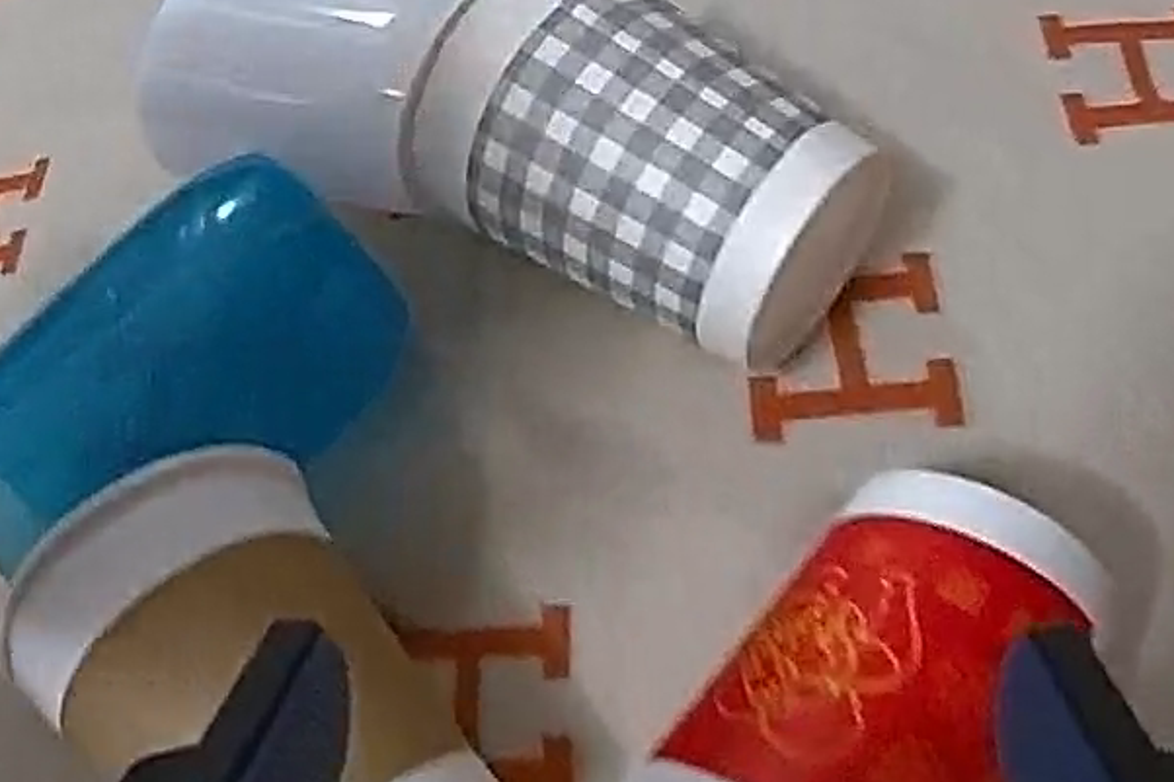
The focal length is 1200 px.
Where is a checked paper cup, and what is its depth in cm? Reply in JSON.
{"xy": [648, 174], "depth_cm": 22.1}
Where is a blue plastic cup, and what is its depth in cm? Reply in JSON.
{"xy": [172, 350], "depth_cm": 22.6}
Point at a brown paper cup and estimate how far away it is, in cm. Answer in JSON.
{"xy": [186, 632], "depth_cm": 18.2}
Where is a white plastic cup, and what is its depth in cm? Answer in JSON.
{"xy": [279, 84], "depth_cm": 25.8}
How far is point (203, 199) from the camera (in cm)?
23.9
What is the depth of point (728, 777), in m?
0.157
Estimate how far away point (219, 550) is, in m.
0.193
